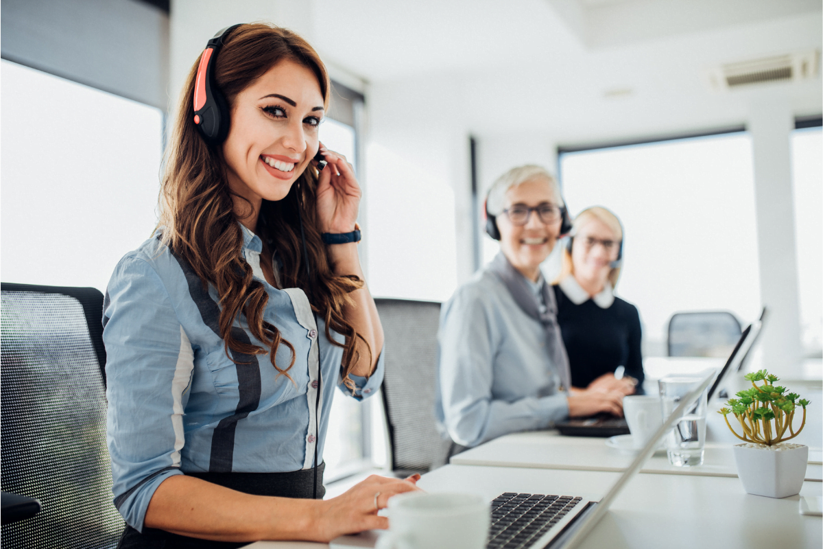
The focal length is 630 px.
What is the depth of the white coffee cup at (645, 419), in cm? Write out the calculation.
Endpoints: (640, 395), (640, 448)
True span ≈ 10.5 cm
Span in pixels = 448 − 395 = 53 px
Distance from the camera = focal length × true span ÷ span in pixels = 630 × 10.5 ÷ 53 = 124.8 cm
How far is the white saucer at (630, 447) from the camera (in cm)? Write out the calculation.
Endpoints: (605, 442), (666, 448)
True span ≈ 12.5 cm
Span in pixels = √((666 − 605)² + (448 − 442)²) = 61 px
Distance from the camera = focal length × true span ÷ span in pixels = 630 × 12.5 ÷ 61 = 129.1 cm
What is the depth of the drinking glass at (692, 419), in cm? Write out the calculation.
Endpoints: (682, 376), (686, 465)
True span ≈ 15.9 cm
Span in pixels = √((686 − 682)² + (465 − 376)²) = 89 px
Distance from the camera = focal length × true span ÷ span in pixels = 630 × 15.9 ÷ 89 = 112.6 cm
